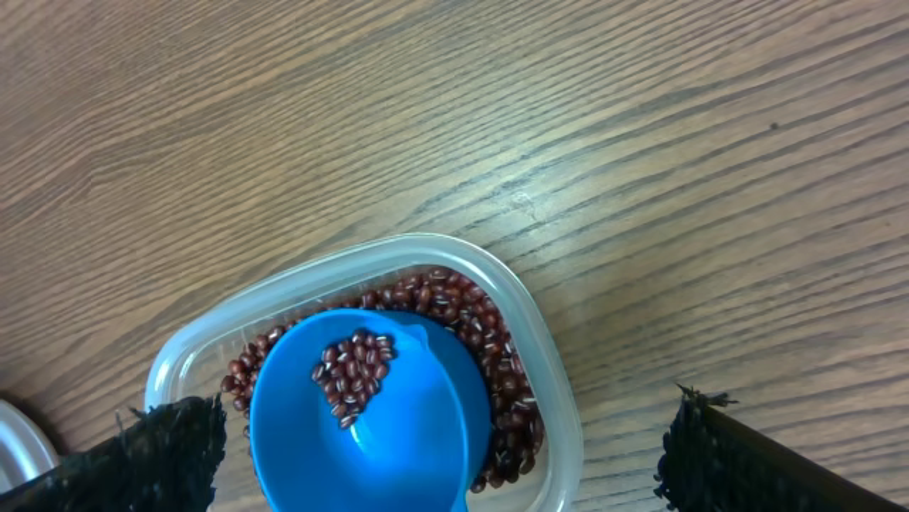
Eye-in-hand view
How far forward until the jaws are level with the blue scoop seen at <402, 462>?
0.069 m

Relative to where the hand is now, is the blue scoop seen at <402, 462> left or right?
Left

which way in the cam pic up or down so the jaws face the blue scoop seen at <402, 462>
Down

